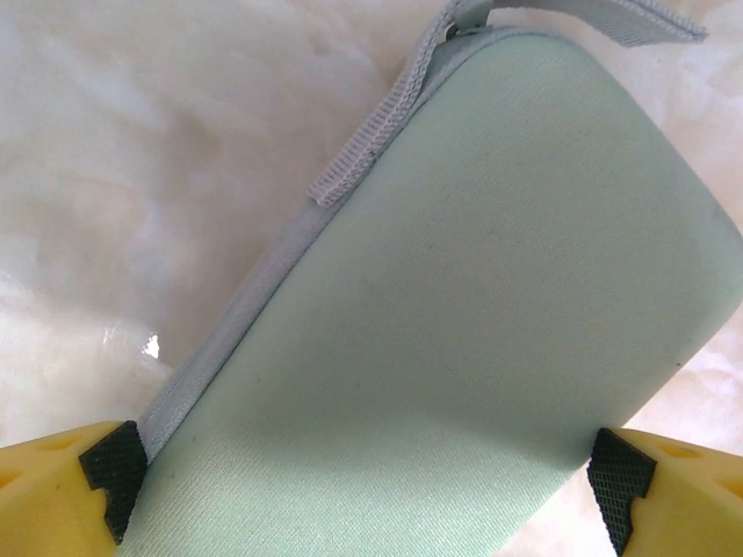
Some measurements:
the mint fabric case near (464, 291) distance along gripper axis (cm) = 1.2
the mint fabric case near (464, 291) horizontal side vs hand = right
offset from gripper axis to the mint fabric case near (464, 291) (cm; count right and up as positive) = 1.9, 3.0
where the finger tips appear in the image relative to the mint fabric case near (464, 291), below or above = below
